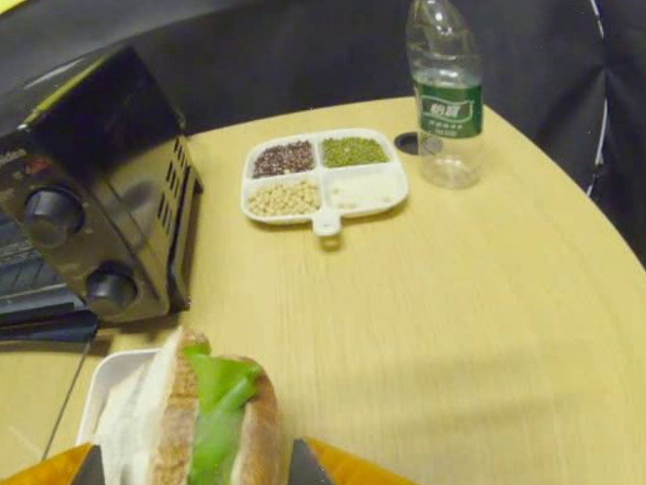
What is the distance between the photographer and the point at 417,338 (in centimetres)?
25.4

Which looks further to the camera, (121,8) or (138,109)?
(121,8)

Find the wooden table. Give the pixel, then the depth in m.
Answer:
[474, 333], 0.251 m

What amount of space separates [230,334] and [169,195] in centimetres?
14.1

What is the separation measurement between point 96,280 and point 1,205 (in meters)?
0.086

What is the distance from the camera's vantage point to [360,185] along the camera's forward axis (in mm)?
371

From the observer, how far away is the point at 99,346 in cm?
27.7

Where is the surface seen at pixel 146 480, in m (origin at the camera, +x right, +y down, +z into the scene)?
(-0.052, 0.090, 0.102)

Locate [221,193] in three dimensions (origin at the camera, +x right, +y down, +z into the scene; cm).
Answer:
(-10.5, -6.1, 41.9)

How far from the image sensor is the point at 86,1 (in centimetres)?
43.4

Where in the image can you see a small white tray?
(114, 396)

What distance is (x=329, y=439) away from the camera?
0.206m

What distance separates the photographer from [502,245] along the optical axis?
0.307 metres

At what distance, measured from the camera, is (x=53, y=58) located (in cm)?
48.2

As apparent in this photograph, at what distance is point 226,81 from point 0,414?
572 millimetres

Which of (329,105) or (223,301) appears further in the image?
(329,105)

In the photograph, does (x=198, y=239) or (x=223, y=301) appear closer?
(x=223, y=301)

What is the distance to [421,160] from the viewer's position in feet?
1.223

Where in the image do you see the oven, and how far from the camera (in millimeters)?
(36, 221), 177 millimeters

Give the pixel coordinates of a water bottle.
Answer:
(444, 84)

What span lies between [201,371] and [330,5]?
57.1cm
